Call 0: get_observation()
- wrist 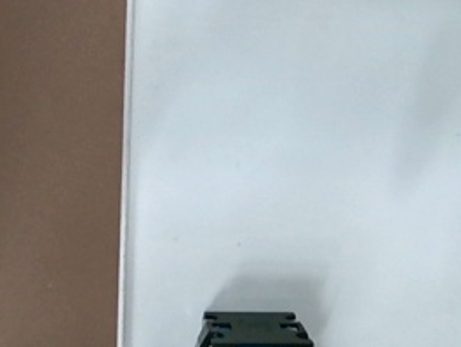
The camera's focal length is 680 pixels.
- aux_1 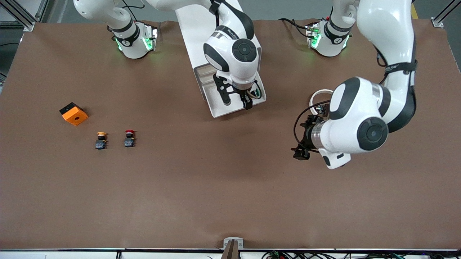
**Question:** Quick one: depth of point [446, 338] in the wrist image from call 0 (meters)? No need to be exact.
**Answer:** 0.25 m

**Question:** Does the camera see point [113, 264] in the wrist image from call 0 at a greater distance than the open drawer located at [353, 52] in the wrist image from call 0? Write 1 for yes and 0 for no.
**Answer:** 1

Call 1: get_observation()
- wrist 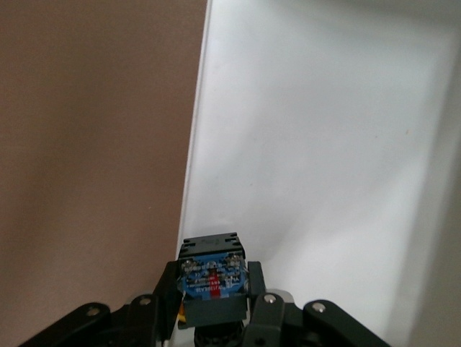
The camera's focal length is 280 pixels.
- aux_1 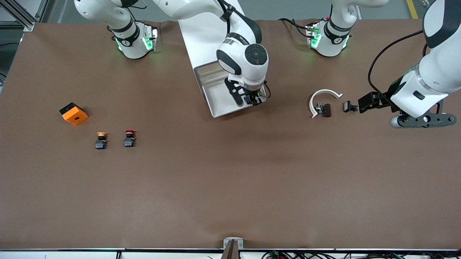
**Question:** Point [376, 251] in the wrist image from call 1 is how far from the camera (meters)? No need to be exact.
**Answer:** 0.19 m

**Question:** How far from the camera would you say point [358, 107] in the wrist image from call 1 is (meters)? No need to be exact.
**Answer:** 0.17 m

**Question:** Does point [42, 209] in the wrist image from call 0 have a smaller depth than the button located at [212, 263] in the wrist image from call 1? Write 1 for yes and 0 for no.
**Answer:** 0

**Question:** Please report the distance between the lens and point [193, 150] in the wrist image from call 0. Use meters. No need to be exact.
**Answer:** 0.23 m

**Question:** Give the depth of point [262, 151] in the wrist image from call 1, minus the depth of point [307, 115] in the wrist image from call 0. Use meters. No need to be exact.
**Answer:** -0.06 m

